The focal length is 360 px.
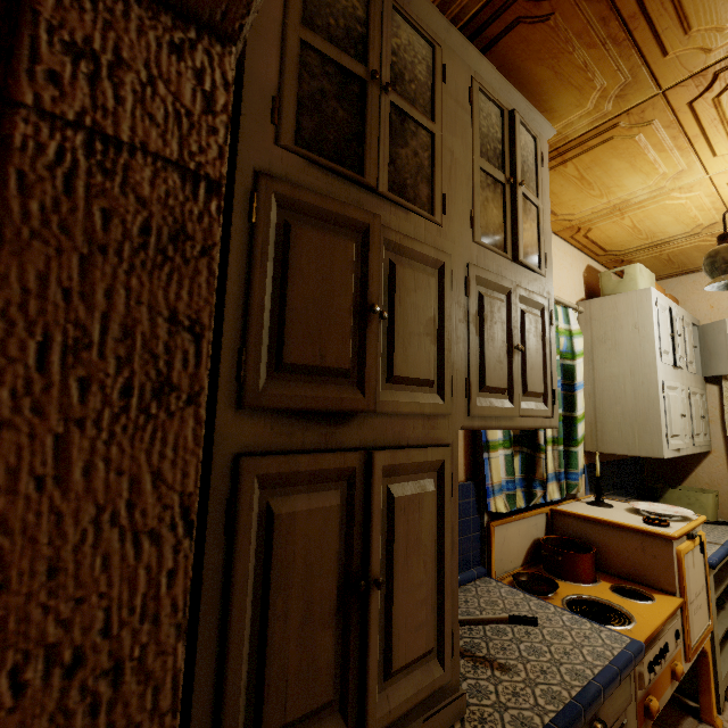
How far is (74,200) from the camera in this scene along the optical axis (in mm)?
410

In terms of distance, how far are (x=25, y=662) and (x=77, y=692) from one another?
0.06 m

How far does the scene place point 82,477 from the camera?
39cm

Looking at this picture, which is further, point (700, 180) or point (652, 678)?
point (700, 180)

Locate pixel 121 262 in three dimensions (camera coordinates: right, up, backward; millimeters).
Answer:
(-288, 121, -432)

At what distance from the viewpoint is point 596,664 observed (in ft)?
3.79

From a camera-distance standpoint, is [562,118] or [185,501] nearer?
[185,501]

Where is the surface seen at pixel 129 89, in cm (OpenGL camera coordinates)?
(-29, 34, -45)

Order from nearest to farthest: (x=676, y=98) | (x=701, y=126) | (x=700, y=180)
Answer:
(x=676, y=98) → (x=701, y=126) → (x=700, y=180)

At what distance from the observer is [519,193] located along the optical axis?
1.35 m

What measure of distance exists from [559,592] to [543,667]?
691 millimetres

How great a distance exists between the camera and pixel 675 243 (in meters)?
2.77

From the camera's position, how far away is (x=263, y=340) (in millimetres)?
707

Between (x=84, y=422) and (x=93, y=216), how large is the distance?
9.3 inches

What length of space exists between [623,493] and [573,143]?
274cm

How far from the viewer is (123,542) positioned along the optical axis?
0.41 m

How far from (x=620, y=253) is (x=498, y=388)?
2607mm

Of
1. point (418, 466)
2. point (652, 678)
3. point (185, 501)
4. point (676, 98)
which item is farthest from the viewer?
point (676, 98)

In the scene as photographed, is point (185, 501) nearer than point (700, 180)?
Yes

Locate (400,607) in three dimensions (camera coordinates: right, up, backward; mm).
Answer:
(85, -564, -841)

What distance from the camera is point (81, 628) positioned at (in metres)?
0.38

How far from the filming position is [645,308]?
2.45 m

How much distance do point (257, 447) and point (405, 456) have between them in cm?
37
